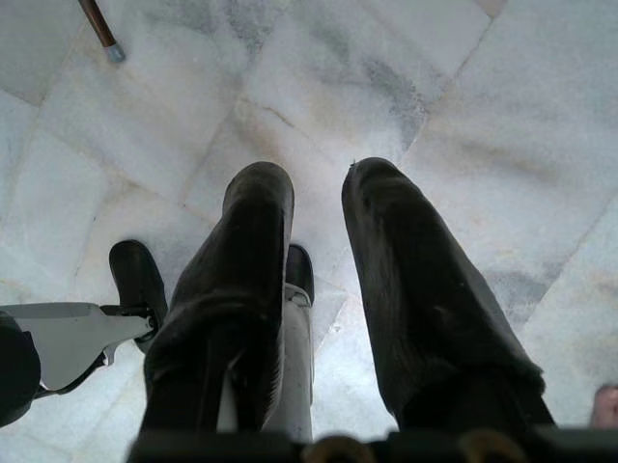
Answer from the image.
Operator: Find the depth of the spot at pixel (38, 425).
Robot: Around 65.9 centimetres.
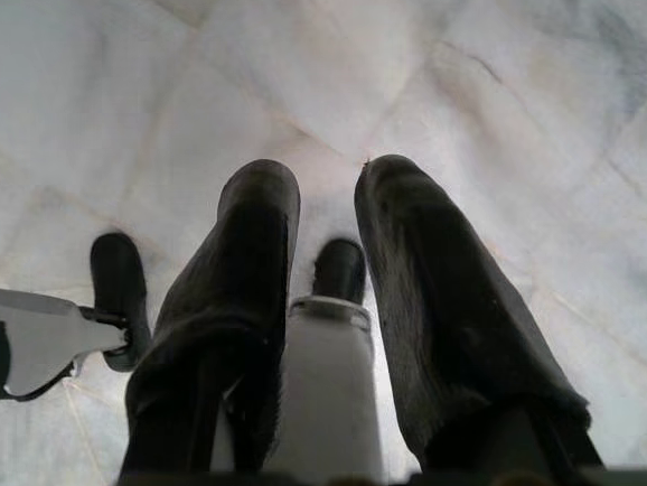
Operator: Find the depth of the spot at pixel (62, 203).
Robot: Around 61.0 centimetres.
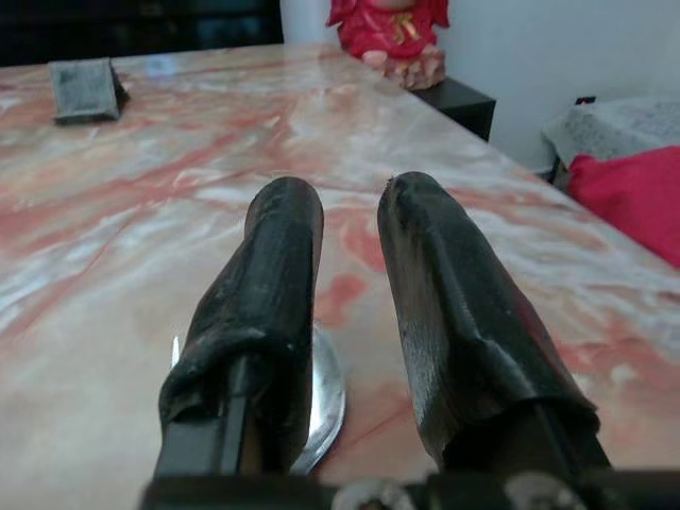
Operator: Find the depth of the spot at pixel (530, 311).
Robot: Around 7.1 centimetres.
